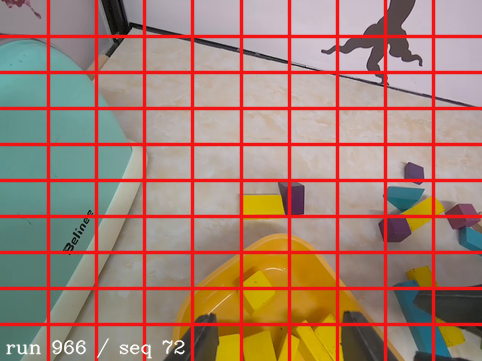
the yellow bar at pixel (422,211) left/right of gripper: right
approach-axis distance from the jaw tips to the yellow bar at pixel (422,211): 0.287 meters
